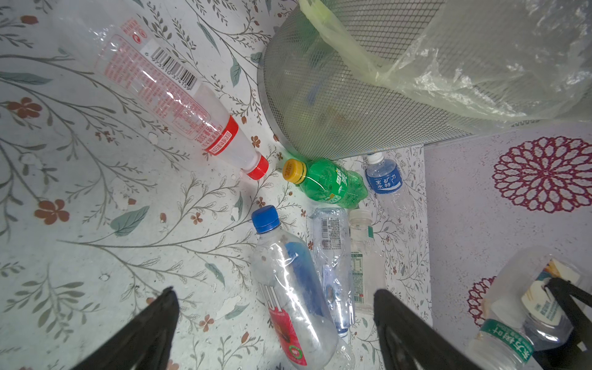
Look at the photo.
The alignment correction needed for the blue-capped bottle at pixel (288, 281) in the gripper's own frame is 7 millimeters right and 98 millimeters down.
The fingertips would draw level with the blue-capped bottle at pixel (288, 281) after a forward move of 89 millimeters.
